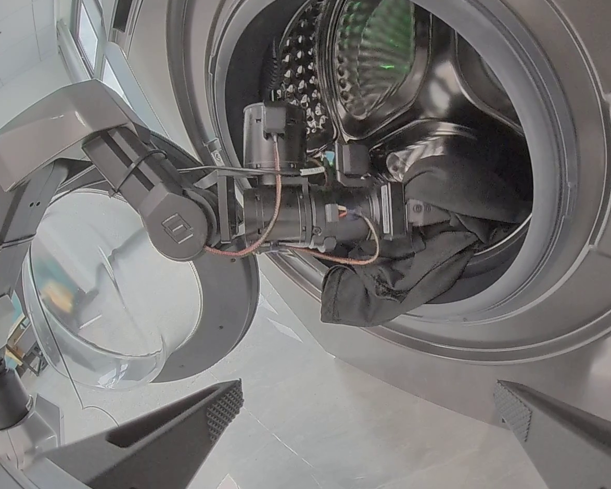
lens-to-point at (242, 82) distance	23.4 cm
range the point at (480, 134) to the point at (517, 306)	30.8 cm
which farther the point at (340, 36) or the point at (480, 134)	the point at (340, 36)
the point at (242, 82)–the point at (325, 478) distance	61.7 cm
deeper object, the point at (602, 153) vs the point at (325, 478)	the point at (325, 478)
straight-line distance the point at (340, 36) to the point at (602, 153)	48.1 cm
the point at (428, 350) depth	29.3 cm
